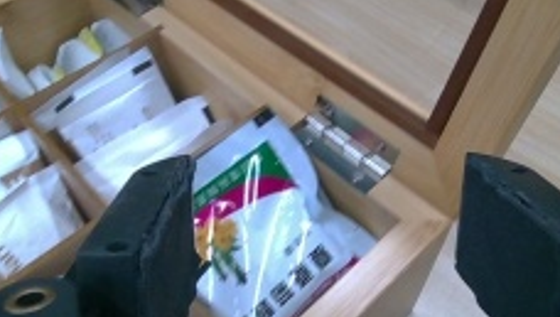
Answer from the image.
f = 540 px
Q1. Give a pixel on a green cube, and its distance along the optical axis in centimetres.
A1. not in view

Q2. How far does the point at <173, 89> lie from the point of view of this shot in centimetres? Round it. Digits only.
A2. 26

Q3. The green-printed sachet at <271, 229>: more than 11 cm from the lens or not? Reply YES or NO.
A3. YES

